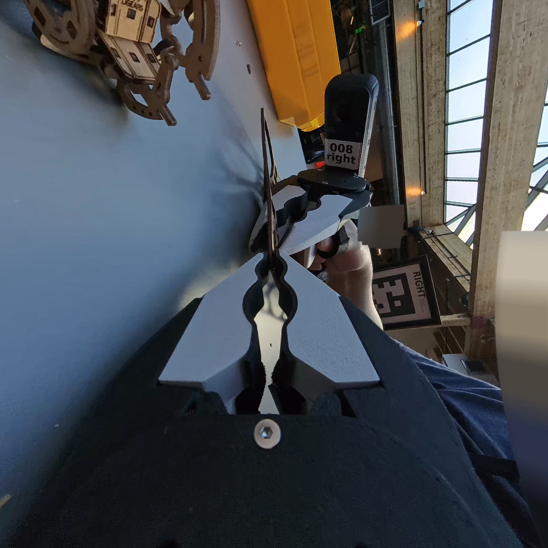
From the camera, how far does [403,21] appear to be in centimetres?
496.5

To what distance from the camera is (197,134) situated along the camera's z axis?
0.145 m

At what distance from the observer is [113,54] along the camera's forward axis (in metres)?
0.078

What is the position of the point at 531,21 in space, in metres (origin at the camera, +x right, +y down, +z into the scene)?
(3.016, -2.959, 2.698)

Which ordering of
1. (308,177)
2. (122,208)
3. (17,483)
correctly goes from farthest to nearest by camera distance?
1. (308,177)
2. (122,208)
3. (17,483)

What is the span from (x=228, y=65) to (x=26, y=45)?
0.195 metres

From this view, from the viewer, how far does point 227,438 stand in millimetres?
49

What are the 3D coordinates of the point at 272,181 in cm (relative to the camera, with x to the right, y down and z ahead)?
(-0.1, -10.7, 26.4)

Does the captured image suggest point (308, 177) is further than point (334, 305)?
Yes

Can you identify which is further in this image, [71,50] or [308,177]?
[308,177]

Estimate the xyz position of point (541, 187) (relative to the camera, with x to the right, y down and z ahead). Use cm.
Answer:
(542.5, -175.6, 466.2)

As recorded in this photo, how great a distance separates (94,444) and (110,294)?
0.144ft

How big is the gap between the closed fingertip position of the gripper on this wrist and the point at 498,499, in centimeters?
32.1

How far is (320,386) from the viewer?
66 mm

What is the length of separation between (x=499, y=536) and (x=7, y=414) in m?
0.102

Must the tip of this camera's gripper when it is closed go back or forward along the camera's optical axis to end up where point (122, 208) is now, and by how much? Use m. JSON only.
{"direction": "back", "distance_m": 0.065}

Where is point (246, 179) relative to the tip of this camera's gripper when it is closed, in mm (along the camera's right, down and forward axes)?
(-24, -72, 57)

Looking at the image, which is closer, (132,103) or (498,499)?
(132,103)

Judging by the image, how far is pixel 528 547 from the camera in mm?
192

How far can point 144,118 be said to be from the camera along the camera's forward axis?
0.348ft

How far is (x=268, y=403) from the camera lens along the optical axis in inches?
6.83

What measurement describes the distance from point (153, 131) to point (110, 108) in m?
0.021

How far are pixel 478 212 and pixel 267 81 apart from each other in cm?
502.4

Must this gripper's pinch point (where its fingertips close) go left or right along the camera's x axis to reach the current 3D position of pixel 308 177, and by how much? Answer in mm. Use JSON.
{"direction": "right", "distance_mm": 37}

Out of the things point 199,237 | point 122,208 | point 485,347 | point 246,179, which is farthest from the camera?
point 485,347

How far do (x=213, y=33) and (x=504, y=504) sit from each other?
40.1 cm

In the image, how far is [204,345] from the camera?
0.247ft
